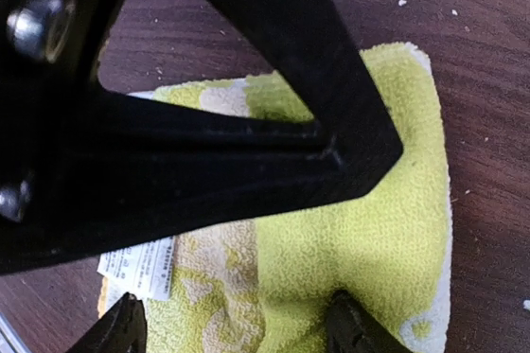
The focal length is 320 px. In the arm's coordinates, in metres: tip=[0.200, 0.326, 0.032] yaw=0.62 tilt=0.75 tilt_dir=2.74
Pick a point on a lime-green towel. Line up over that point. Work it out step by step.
Lime-green towel: at (256, 282)
Spot straight below the gripper: (245, 310)
Offset right in the picture ≈ 0.004 m
Offset up in the picture ≈ 0.011 m
Picture right, in the arm's axes = (cos(yaw), sin(yaw)) = (cos(0.62), sin(0.62)) = (0.814, 0.581)
Picture up, in the arm's axes = (-sin(yaw), cos(yaw)) = (-0.581, 0.814)
Move = offset right × picture right + offset up × picture up = 0.004 × (0.814, 0.581) + 0.011 × (-0.581, 0.814) = (-0.003, 0.011) m
New position = tip + move = (0.200, 0.326) + (-0.003, 0.011) = (0.197, 0.337) m
Distance to move = √((-0.003)² + 0.011²) = 0.011 m
Lined up already (within 0.02 m)? 0.011 < 0.02, so yes
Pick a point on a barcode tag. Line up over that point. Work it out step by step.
Barcode tag: at (139, 269)
Spot straight below the gripper: (245, 310)
Offset right in the picture ≈ -0.043 m
Offset up in the picture ≈ 0.011 m
Picture right, in the arm's axes = (cos(yaw), sin(yaw)) = (cos(0.62), sin(0.62)) = (0.814, 0.581)
Picture up, in the arm's axes = (-sin(yaw), cos(yaw)) = (-0.581, 0.814)
Move = offset right × picture right + offset up × picture up = -0.043 × (0.814, 0.581) + 0.011 × (-0.581, 0.814) = (-0.041, -0.016) m
New position = tip + move = (0.200, 0.326) + (-0.041, -0.016) = (0.159, 0.310) m
Distance to move = √((-0.041)² + (-0.016)²) = 0.044 m
Lined up already (within 0.02 m)? 0.044 ≥ 0.02, so no
